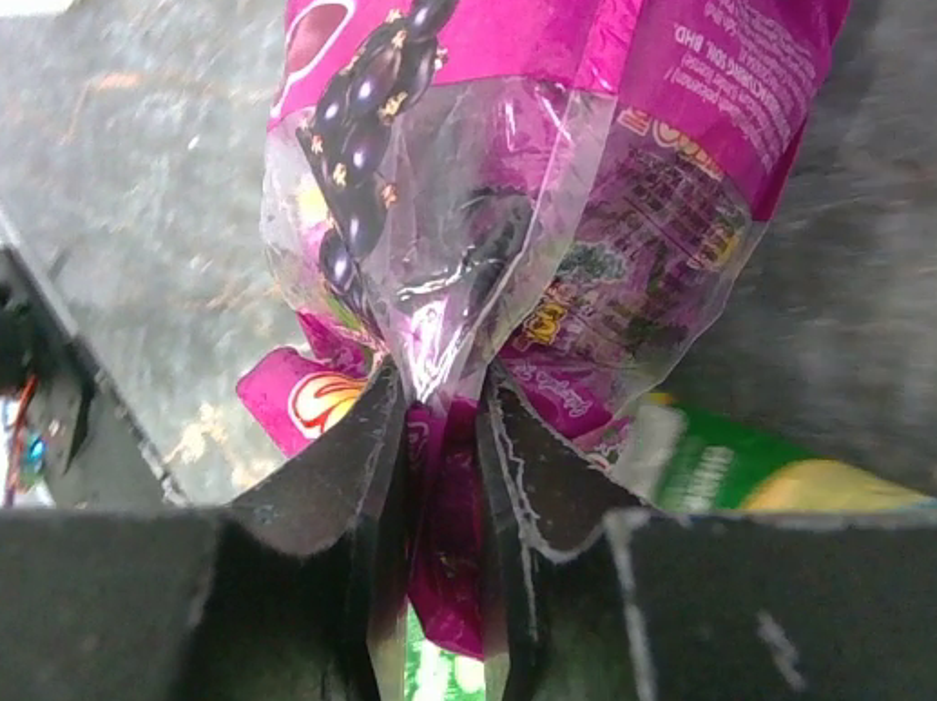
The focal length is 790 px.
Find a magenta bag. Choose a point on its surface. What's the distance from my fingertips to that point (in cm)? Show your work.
Where the fingertips would meet: pixel (442, 368), depth ≈ 15.0 cm
Magenta bag: pixel (564, 33), depth ≈ 11.6 cm
Ahead = object depth - fingertip depth = 11.6 - 15.0 = -3.4 cm
Right of the fingertips ≈ 1.8 cm
Down from the fingertips ≈ -5.3 cm
Distance = √(ahead² + right² + down²) = √((-3.4)² + 1.8² + (-5.3)²) = 6.5 cm
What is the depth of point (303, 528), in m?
0.070
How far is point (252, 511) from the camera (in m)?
0.076
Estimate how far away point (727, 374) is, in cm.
18.9
